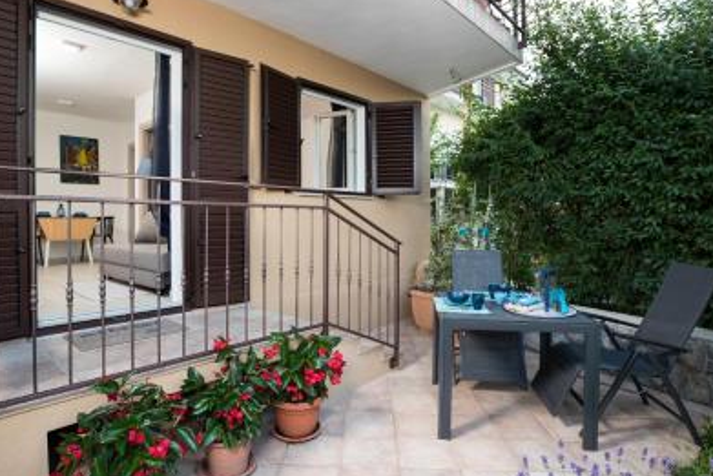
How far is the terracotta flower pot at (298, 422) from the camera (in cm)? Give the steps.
Edge pixels: (274, 420), (320, 420)
Physical size ≈ 27.5 cm
Size in pixels = 320 − 274 = 46 px
Focal length ≈ 420 px
Depth = focal length × physical size ÷ size in pixels = 420 × 27.5 ÷ 46 = 251.1 cm
